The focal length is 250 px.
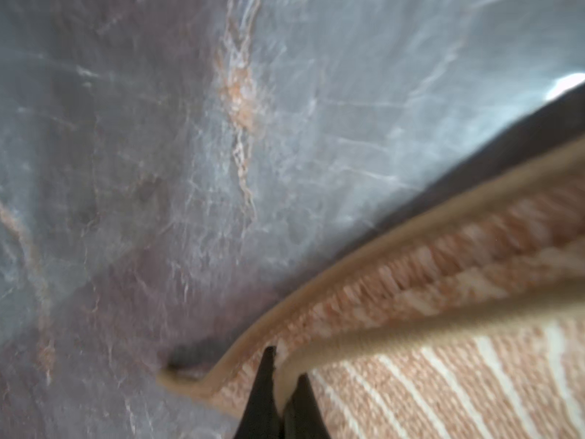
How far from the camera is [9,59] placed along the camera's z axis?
0.247 feet

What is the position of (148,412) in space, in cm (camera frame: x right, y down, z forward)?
(-7.9, 9.9, 13.2)

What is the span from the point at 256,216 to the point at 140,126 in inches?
1.85

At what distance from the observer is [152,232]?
9.2 cm

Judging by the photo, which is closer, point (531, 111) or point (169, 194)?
point (531, 111)

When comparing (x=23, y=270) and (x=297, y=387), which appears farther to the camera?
(x=23, y=270)

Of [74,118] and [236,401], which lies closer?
[74,118]

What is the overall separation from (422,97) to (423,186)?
0.075 feet

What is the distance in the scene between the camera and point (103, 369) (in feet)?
0.41

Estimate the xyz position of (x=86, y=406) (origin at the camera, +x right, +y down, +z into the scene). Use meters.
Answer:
(-0.121, 0.102, 0.139)

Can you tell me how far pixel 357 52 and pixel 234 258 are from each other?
7.2cm

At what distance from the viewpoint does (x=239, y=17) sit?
6.5 cm

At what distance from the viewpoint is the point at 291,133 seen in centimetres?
7.3

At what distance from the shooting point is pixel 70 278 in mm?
105

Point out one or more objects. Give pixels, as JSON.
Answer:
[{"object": "dishcloth", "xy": [464, 380]}]

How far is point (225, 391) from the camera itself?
112 millimetres

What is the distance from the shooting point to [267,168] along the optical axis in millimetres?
78

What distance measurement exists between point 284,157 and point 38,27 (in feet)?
0.28
